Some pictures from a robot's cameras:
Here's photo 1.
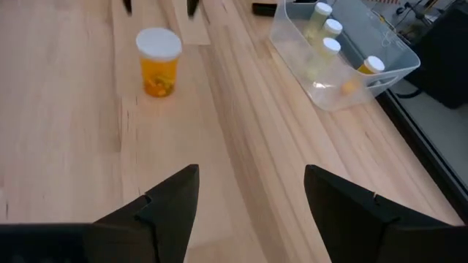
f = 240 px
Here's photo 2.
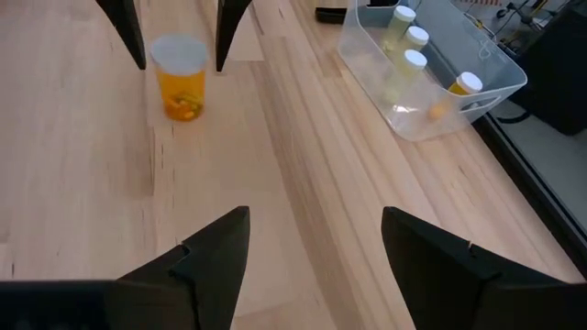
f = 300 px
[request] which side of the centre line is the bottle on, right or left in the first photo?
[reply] right
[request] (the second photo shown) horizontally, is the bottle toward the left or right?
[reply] right
